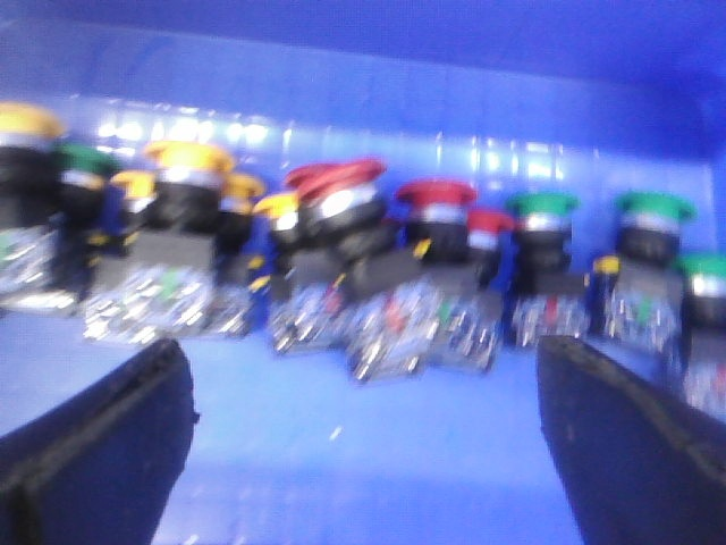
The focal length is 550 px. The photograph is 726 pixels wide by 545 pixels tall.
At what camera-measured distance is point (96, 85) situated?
0.30 meters

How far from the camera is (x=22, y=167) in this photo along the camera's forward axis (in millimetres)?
230

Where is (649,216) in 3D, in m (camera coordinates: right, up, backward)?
(0.142, 0.015, -0.279)

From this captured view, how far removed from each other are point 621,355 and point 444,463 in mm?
109

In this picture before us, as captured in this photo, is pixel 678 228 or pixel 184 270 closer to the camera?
pixel 184 270

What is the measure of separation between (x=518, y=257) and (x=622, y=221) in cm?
5.8

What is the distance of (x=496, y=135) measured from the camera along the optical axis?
314mm

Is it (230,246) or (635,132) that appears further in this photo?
(635,132)

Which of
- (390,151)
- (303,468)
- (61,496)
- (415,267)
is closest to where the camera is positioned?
(61,496)

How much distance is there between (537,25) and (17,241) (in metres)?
0.26

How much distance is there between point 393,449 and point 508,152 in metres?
0.17

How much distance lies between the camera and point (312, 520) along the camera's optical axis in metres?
0.27

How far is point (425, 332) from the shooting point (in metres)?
0.21

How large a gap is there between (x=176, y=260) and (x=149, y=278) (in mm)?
13

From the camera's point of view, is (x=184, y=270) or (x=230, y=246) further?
(x=230, y=246)

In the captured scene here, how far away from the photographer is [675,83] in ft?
1.04

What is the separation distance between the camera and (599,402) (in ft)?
0.28

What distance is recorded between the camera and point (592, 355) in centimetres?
9.2

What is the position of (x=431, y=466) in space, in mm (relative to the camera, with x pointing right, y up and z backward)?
(34, -108, -277)

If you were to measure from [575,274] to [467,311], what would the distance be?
0.07 meters

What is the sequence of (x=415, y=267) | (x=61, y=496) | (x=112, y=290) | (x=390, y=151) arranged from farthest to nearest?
(x=390, y=151)
(x=112, y=290)
(x=415, y=267)
(x=61, y=496)

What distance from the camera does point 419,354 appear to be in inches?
8.21

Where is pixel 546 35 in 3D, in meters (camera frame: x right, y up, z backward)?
(0.093, 0.108, -0.287)
